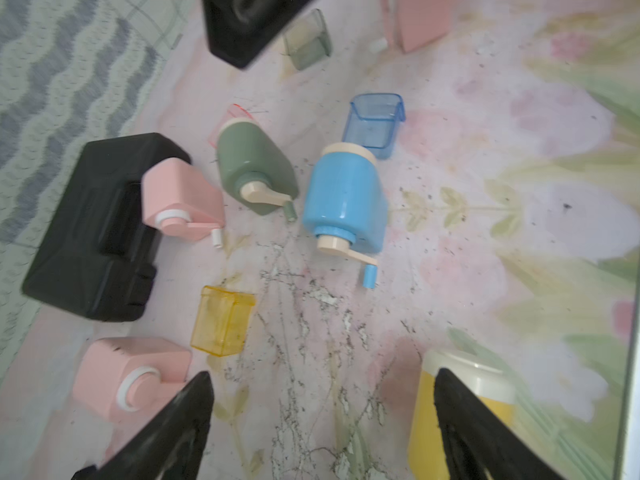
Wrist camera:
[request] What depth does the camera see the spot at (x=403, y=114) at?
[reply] The camera sees the spot at (x=403, y=114) at a depth of 276 millimetres.
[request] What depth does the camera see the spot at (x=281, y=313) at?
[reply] The camera sees the spot at (x=281, y=313) at a depth of 285 millimetres.
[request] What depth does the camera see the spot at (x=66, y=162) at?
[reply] The camera sees the spot at (x=66, y=162) at a depth of 476 millimetres.
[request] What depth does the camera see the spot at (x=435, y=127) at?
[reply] The camera sees the spot at (x=435, y=127) at a depth of 271 millimetres.
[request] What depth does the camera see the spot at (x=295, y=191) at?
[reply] The camera sees the spot at (x=295, y=191) at a depth of 306 millimetres.
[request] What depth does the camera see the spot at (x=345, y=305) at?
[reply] The camera sees the spot at (x=345, y=305) at a depth of 259 millimetres.
